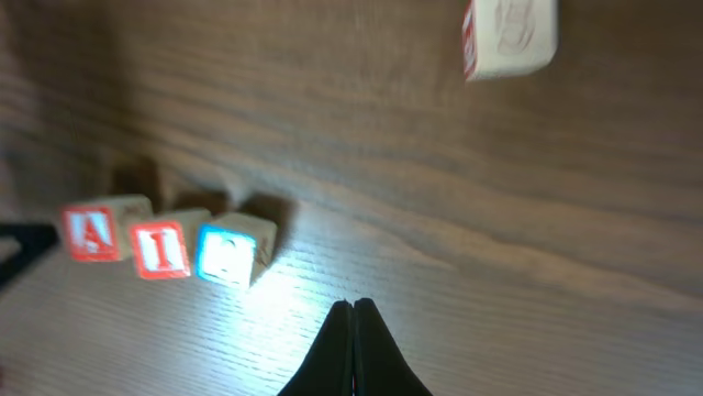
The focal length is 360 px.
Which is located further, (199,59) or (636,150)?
(199,59)

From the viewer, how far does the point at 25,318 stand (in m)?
0.246

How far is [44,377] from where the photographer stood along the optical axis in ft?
0.828

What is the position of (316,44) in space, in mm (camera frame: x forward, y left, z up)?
(184, 16, 79)

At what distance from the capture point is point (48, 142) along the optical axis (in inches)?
8.59

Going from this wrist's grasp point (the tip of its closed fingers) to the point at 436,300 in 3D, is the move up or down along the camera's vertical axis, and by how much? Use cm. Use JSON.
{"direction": "down", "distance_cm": 2.3}

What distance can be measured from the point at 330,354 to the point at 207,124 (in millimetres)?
169

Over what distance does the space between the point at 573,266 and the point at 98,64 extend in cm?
28.6

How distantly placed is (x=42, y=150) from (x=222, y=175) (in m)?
0.121

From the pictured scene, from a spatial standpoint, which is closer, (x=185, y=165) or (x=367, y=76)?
(x=367, y=76)

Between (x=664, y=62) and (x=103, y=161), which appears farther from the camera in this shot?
(x=103, y=161)

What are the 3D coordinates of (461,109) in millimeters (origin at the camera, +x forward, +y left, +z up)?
(179, -57, 44)

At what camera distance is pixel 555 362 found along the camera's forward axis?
193 millimetres

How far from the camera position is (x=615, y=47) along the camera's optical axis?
0.164 metres

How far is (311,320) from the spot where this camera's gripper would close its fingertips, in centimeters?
12.5

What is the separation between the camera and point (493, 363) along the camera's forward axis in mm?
198

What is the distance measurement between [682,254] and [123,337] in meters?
0.327

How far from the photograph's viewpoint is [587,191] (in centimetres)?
17.6

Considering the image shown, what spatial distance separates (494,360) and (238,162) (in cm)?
18.2

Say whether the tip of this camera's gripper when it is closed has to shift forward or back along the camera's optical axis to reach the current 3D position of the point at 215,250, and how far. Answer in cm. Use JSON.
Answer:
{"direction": "forward", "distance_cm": 8.3}

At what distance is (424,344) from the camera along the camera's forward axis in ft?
0.666

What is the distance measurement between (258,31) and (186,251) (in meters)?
0.121

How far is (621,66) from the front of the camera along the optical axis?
6.50 inches

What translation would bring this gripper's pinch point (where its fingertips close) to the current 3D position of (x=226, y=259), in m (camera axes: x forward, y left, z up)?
(0.082, 0.060, 0.004)

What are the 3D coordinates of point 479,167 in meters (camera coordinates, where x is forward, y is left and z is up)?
(0.182, -0.067, 0.015)
